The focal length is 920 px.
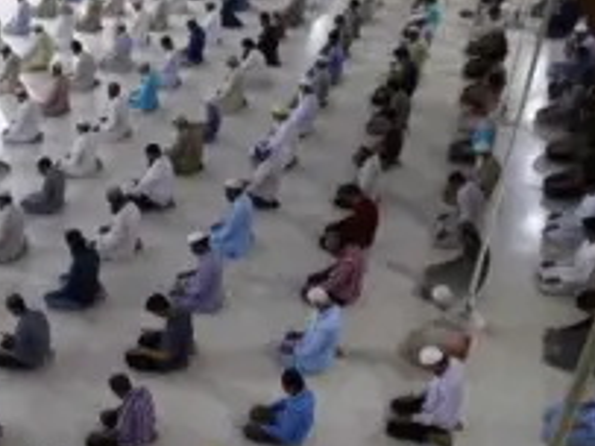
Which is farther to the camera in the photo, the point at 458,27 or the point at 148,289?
the point at 458,27

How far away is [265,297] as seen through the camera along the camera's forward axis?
839 centimetres

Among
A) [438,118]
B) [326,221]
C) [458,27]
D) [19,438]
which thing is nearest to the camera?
[19,438]

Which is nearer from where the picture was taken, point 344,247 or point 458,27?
point 344,247

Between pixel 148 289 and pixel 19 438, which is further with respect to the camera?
pixel 148 289

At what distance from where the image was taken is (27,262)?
8400 mm

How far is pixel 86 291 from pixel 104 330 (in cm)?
39

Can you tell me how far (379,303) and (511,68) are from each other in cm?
619

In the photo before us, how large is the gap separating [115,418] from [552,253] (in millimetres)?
4741

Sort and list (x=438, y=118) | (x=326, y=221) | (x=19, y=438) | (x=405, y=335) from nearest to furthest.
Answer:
1. (x=19, y=438)
2. (x=405, y=335)
3. (x=326, y=221)
4. (x=438, y=118)

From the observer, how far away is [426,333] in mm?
7944

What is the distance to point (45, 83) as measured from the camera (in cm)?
1142

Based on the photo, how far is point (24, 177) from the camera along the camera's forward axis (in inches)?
390

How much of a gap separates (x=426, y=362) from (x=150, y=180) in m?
3.43

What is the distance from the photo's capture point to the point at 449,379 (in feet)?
22.7

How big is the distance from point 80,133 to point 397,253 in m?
3.70

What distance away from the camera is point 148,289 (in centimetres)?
828

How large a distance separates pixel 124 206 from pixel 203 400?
88.3 inches

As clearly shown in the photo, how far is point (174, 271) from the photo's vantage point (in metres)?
8.56

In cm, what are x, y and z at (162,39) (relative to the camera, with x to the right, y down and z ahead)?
(-199, -273, 1358)

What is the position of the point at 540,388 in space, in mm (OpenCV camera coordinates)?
(1761, 1262, 7869)

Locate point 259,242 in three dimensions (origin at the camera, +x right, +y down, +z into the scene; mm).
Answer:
(-403, 184, 9168)

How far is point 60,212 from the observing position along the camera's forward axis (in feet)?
30.3
